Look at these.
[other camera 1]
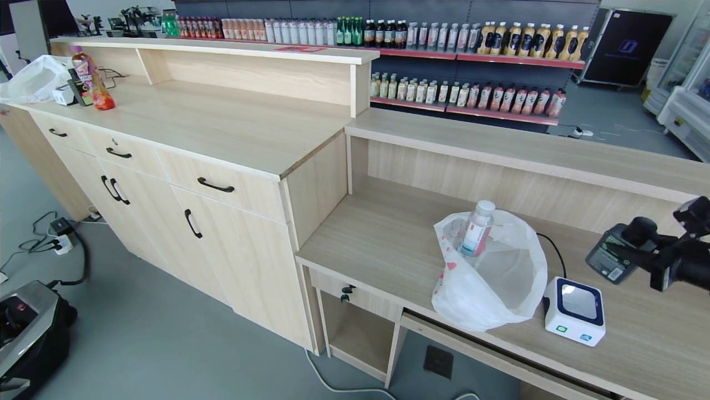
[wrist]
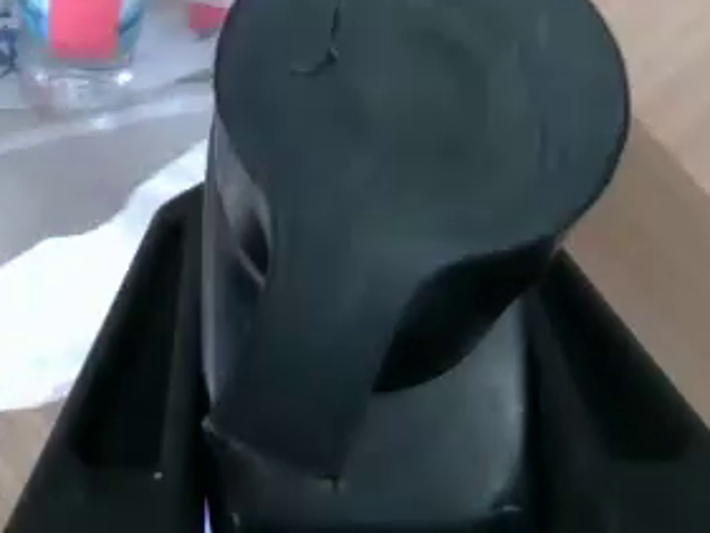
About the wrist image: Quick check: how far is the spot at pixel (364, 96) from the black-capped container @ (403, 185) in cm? Straight line: 0.8 cm.
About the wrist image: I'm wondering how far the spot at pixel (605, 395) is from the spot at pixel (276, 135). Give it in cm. Estimated: 4.8 cm.
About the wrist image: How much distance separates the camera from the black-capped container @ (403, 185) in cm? Somewhere near 6.4 cm.
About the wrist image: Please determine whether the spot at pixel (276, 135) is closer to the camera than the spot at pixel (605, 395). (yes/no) yes
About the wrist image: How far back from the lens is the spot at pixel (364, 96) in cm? Somewhere near 6.6 cm.
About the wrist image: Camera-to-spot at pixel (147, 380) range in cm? Looks like 8.7 cm.
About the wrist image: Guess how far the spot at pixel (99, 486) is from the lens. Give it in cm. The camera is 7.5 cm from the spot at pixel (99, 486).
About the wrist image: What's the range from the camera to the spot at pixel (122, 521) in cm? Looks like 7.3 cm.
